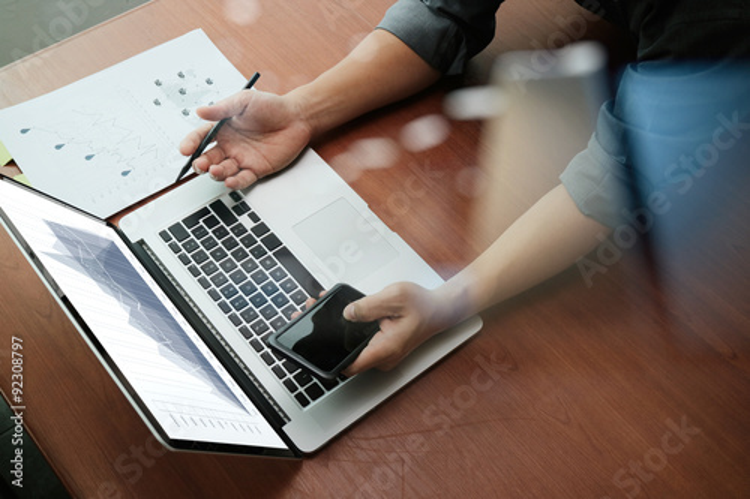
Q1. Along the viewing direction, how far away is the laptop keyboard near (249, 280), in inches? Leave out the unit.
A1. 44.7

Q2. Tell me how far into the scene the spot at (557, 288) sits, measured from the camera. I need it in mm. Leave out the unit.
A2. 1150

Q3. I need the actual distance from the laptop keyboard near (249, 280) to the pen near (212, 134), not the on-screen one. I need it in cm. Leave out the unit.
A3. 19.2

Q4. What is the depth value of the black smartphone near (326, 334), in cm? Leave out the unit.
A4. 107.2

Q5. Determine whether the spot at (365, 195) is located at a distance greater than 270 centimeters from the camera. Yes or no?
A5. no

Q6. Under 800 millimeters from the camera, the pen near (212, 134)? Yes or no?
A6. no

